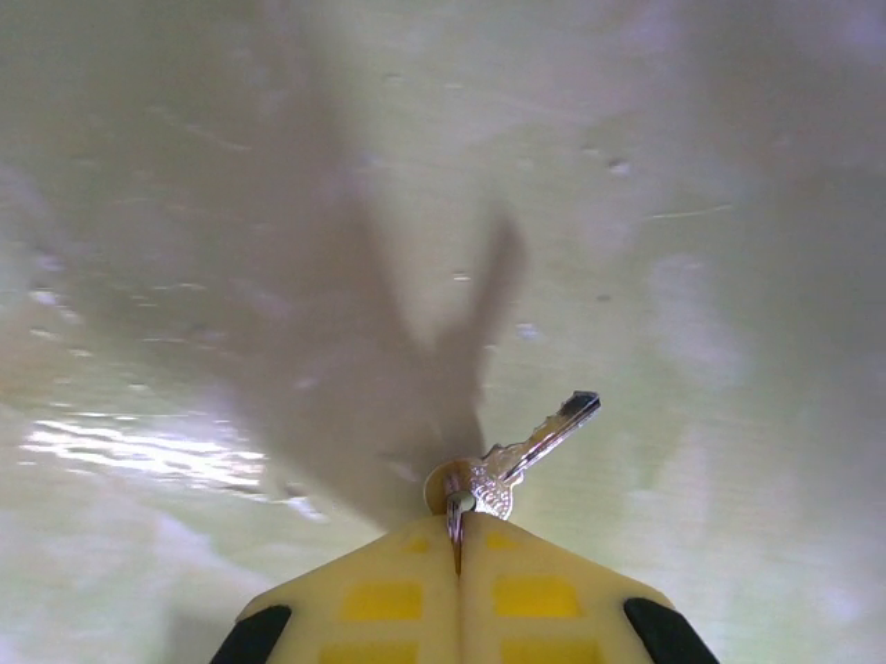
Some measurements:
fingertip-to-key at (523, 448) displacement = 1.2 cm right, 1.4 cm up, 0.8 cm forward.
